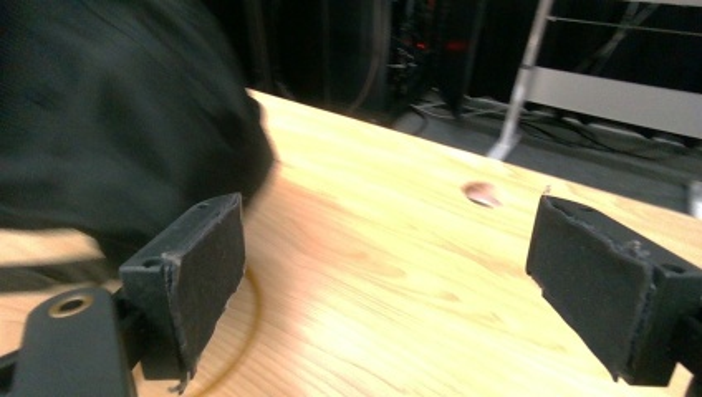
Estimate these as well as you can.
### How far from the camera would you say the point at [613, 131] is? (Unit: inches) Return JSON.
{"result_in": 72.1}

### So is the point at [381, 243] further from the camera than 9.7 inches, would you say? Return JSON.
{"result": true}

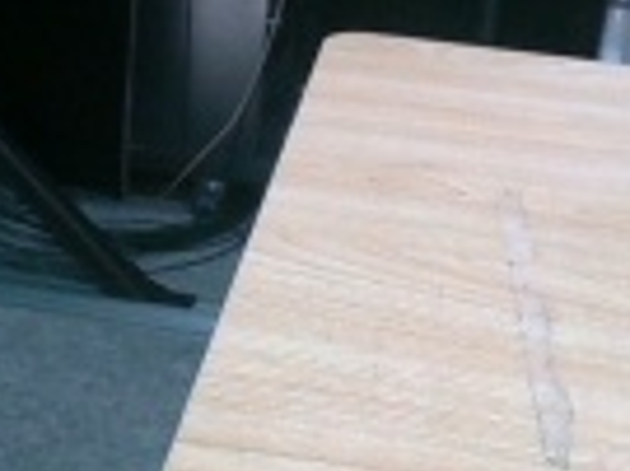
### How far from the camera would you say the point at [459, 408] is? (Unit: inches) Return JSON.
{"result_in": 10.4}

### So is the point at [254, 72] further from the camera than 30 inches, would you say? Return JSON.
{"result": true}

